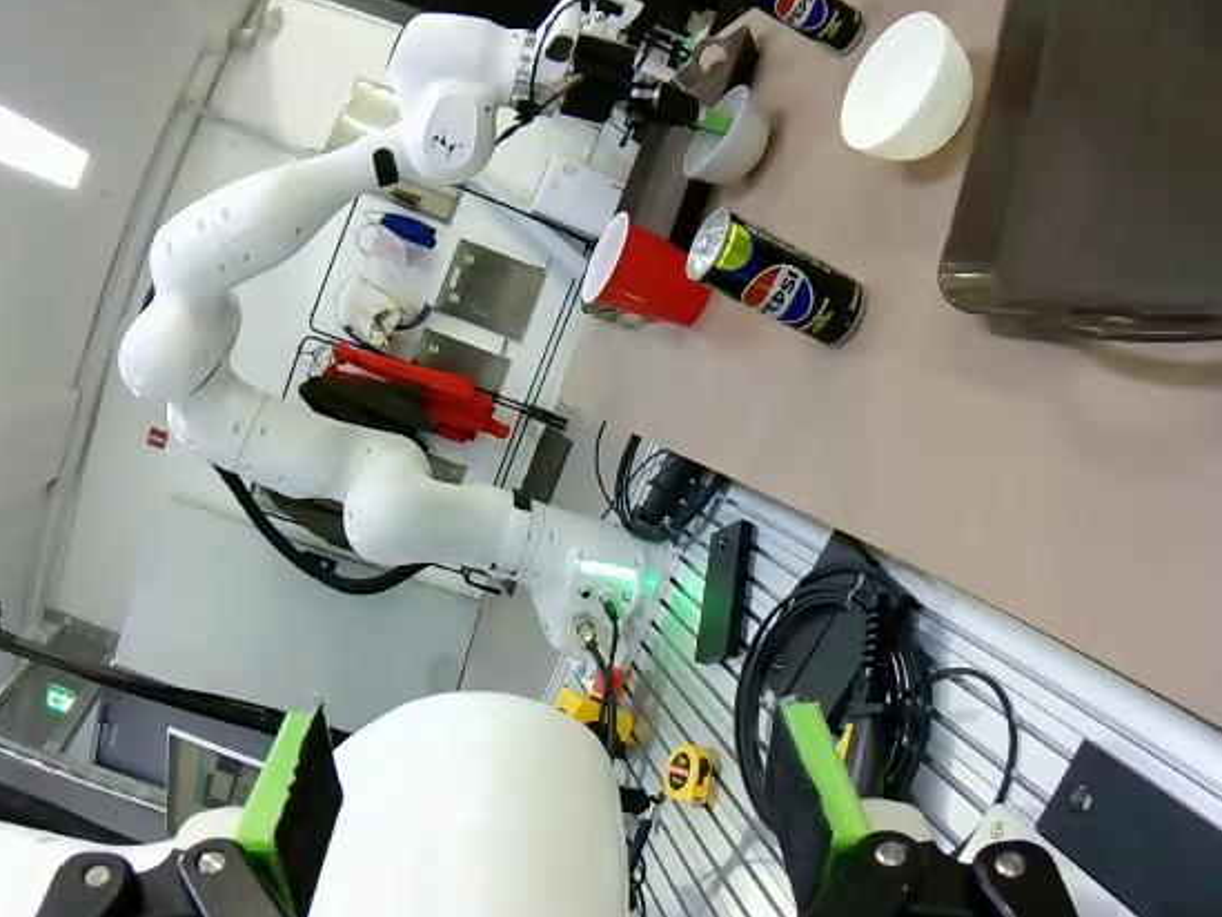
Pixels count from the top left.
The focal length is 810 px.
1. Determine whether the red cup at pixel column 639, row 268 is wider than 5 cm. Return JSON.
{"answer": true}
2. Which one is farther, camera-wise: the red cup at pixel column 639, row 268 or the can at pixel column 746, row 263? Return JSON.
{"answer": "red cup"}
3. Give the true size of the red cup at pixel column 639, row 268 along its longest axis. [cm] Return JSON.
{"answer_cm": 12.7}
